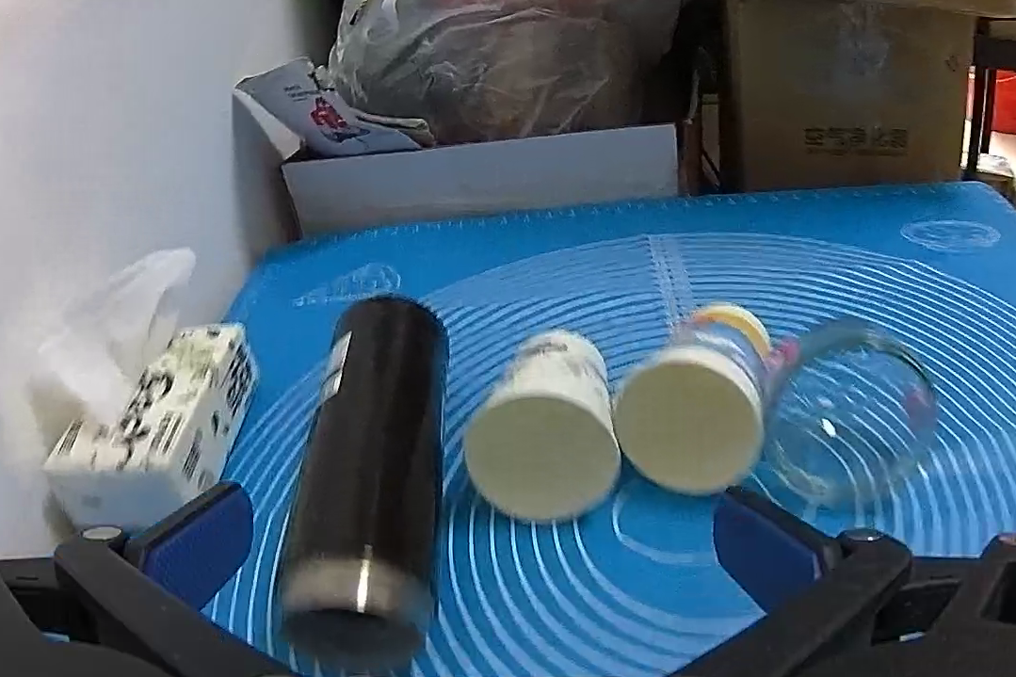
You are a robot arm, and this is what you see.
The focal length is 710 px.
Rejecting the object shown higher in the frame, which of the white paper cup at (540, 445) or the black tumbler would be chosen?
The black tumbler
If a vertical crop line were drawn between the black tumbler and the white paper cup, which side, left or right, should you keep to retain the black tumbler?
Left
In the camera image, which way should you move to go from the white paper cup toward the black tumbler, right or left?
Left
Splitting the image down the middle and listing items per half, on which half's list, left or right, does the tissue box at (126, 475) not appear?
Right
